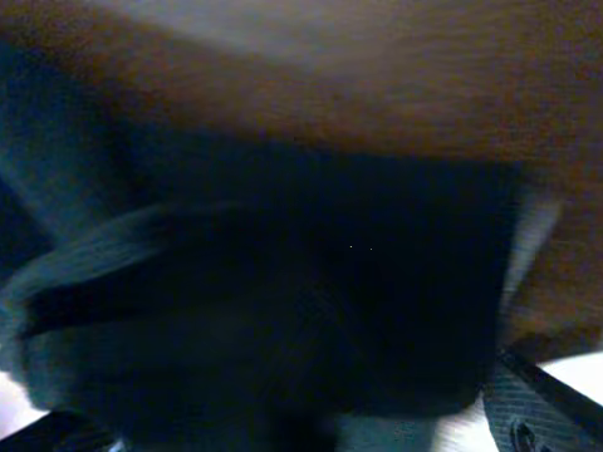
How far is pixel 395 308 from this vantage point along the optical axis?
0.304 feet

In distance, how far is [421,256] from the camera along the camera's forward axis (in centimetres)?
8.6

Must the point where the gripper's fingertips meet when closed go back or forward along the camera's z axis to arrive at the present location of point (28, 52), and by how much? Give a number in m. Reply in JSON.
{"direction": "forward", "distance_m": 0.022}

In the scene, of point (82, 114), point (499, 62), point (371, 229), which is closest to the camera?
point (499, 62)

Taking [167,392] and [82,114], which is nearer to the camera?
[167,392]

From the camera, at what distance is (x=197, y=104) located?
0.100m

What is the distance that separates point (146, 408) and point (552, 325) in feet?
0.275

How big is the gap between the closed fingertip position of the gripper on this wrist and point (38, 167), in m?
0.094

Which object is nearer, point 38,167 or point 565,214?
point 565,214

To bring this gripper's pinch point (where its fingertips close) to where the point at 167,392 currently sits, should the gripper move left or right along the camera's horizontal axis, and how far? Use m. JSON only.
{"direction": "left", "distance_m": 0.033}

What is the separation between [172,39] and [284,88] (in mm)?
30

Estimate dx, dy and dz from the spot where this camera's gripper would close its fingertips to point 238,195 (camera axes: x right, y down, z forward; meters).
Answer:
(-0.021, -0.042, 0.003)

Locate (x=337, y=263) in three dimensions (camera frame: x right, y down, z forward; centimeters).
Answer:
(0.8, 0.8, 9.3)

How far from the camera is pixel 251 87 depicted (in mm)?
90

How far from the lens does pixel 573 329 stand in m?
0.079

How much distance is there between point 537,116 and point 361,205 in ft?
0.123

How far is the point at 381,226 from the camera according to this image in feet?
0.288

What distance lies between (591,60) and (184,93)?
0.084 meters

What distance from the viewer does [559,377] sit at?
85 millimetres

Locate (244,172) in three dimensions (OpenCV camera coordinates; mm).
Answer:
(-13, -13, 98)

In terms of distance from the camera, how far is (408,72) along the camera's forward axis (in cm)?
7.4

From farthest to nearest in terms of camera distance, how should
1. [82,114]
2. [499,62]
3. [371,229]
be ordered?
[82,114] > [371,229] > [499,62]

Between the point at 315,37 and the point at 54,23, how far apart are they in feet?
0.249

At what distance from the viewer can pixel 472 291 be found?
0.084 m

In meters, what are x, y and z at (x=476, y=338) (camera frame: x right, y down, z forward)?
(0.039, 0.025, 0.088)

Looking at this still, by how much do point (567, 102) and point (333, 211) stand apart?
49mm
